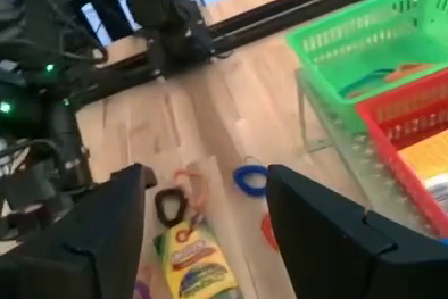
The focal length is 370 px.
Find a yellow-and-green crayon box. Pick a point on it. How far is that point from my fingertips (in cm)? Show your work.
Where the fingertips would meet: pixel (213, 175), depth ≈ 10.9 cm
Yellow-and-green crayon box: pixel (197, 272), depth ≈ 41.5 cm
Ahead = object depth - fingertip depth = 41.5 - 10.9 = 30.6 cm
Right of the fingertips ≈ 1.1 cm
Down from the fingertips ≈ 16.2 cm
Straight-line distance = √(ahead² + right² + down²) = √(30.6² + 1.1² + 16.2²) = 34.6 cm
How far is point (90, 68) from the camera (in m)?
0.424
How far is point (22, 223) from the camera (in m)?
0.366
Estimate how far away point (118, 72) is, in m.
0.710
